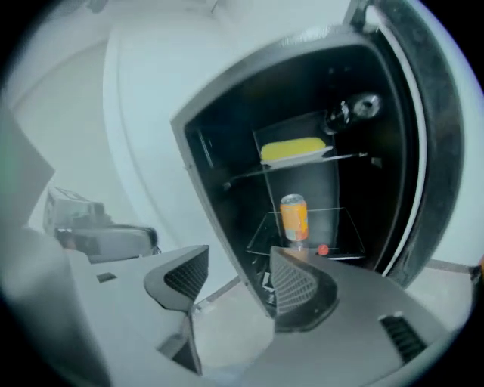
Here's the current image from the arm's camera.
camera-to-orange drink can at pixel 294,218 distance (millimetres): 264
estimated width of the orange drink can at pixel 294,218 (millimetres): 65
